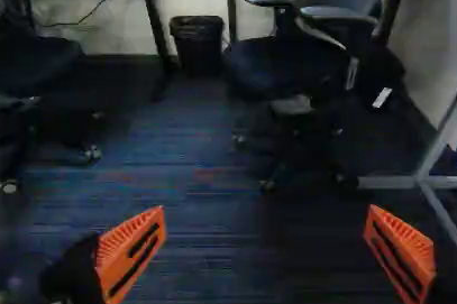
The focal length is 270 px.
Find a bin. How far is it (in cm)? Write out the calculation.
Position in the image: (195, 43)
Edge pixels: (197, 16), (197, 75)
Span in pixels = 75 - 16 = 59 px
Physical span ~ 42.5 cm
Distance = focal length * physical span / span in pixels = 270 * 42.5 / 59 = 194.5 cm
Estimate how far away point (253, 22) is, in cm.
206.9
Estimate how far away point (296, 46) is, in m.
1.183
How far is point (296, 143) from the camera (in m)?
1.511
